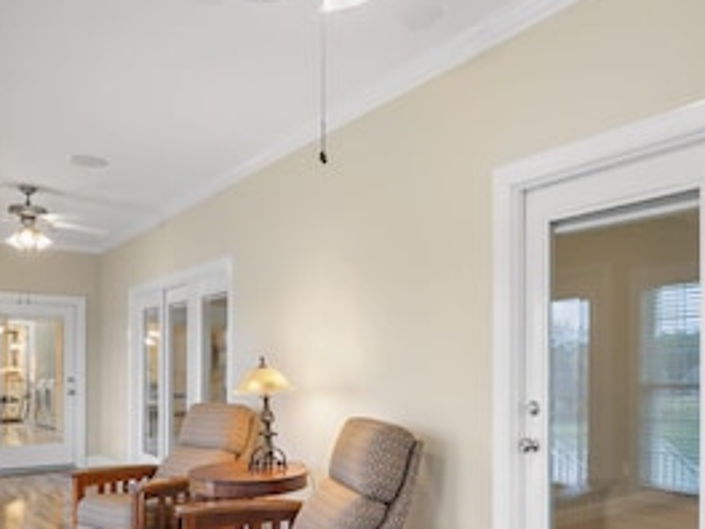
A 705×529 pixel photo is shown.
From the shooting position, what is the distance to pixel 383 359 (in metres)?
3.56

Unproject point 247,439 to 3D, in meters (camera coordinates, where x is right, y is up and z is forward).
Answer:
(-0.63, -1.10, 4.51)

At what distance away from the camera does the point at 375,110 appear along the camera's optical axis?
376cm

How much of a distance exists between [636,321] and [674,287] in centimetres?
19

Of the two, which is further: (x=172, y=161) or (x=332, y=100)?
(x=172, y=161)

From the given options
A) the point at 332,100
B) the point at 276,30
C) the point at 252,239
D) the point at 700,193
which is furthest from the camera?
the point at 252,239

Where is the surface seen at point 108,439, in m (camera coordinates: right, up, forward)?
(-2.54, -1.90, 7.93)

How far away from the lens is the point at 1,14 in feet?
10.6

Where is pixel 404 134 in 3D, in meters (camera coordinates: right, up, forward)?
(0.27, 0.58, 3.53)

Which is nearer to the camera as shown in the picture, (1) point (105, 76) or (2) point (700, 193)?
(2) point (700, 193)

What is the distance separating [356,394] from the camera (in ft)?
12.3

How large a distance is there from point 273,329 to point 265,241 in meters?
0.58

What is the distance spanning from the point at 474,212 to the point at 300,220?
158cm

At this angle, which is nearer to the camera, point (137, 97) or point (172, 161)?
point (137, 97)

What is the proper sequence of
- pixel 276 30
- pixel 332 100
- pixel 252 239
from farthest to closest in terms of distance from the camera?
pixel 252 239, pixel 332 100, pixel 276 30

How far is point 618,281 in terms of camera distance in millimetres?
2537

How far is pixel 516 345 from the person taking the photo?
278 cm

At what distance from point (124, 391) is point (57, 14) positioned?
5.03 meters

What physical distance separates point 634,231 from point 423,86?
4.35ft

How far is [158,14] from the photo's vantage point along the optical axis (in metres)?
3.18

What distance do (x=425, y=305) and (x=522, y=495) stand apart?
96 centimetres

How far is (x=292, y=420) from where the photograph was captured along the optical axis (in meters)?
4.37

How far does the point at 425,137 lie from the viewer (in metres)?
3.39
